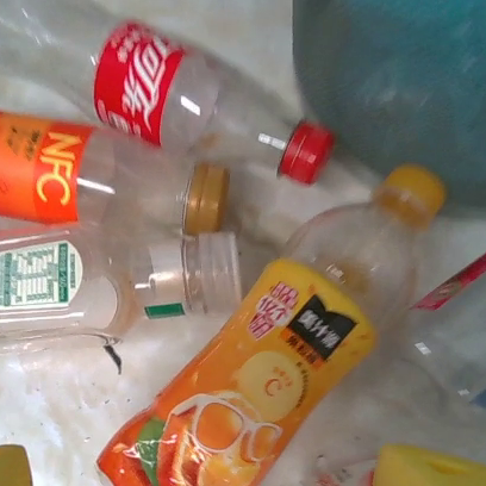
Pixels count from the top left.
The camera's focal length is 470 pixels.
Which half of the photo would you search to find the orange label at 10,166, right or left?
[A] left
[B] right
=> [A] left
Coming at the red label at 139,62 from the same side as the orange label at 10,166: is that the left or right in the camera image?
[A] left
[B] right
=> [A] left
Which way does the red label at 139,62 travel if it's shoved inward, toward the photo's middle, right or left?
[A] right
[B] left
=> [A] right
